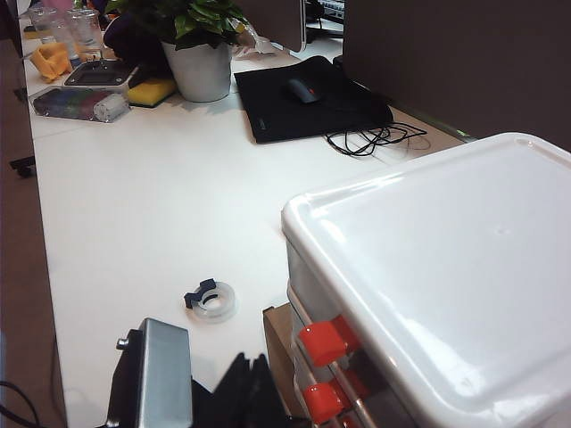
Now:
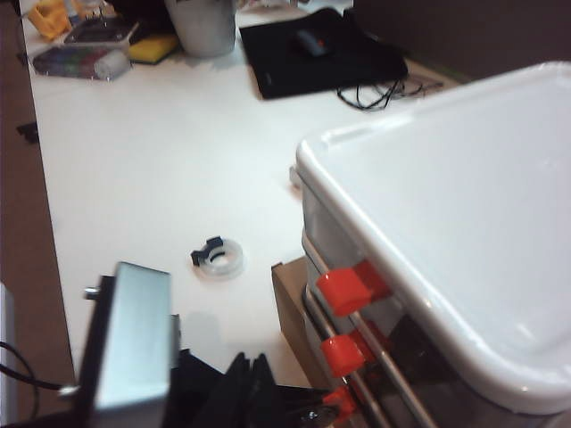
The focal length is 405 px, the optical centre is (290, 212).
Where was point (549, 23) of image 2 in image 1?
[522, 81]
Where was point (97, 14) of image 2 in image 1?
[98, 58]
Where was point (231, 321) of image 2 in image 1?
[222, 364]
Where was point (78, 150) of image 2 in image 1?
[76, 190]
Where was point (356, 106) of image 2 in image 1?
[345, 151]
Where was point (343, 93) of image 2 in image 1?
[332, 138]
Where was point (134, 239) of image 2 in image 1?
[128, 280]
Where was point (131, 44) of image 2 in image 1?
[130, 87]
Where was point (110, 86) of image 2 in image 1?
[109, 127]
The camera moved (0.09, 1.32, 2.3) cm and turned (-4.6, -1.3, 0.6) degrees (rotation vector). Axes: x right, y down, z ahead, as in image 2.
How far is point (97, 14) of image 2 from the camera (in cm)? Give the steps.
In image 1: (98, 58)
Lens distortion: small
Without the rotation = (98, 58) rotated by (4.6, 1.3, -0.6) degrees = (101, 23)
Parallax in y = 23 - 14 = 9 px, too small to triangulate
Depth ≈ 105.7 cm
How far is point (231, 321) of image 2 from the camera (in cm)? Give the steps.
In image 1: (222, 364)
Lens distortion: small
Without the rotation = (222, 364) rotated by (4.6, 1.3, -0.6) degrees = (234, 328)
Parallax in y = 328 - 321 = 7 px, too small to triangulate
Depth ≈ 40.2 cm
